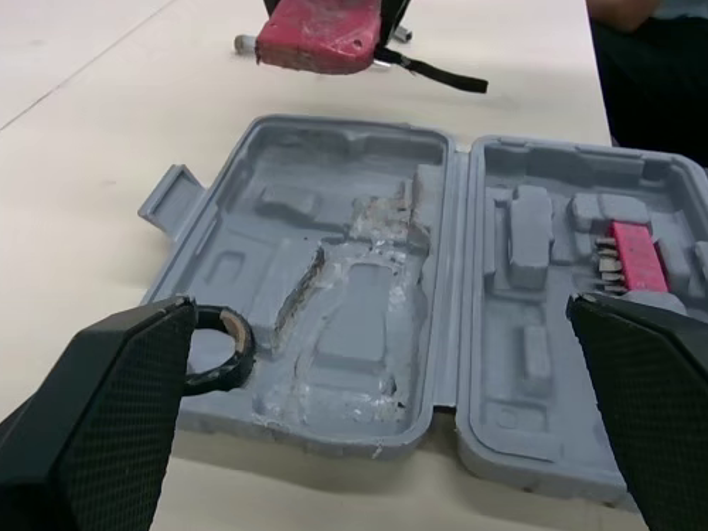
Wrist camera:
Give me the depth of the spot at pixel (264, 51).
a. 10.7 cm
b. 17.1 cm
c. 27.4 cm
c
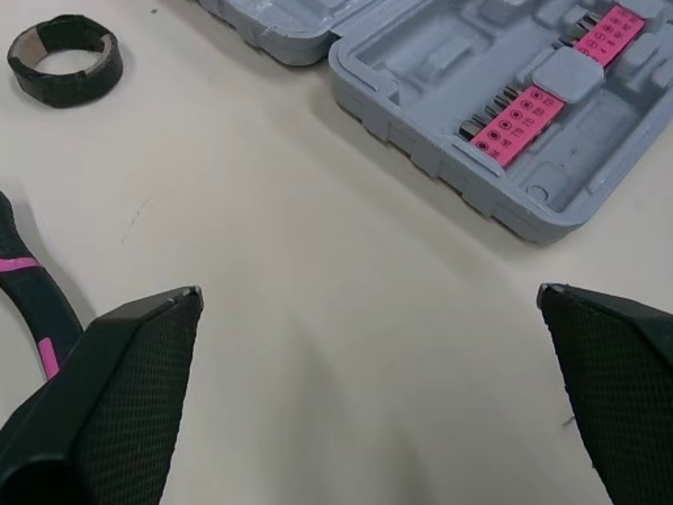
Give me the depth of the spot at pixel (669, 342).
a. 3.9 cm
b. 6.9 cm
b
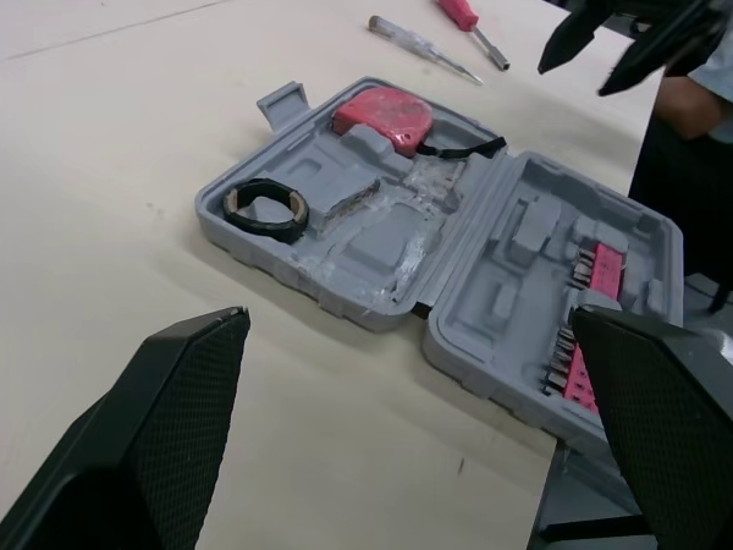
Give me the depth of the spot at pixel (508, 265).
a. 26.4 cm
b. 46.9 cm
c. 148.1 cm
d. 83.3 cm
a
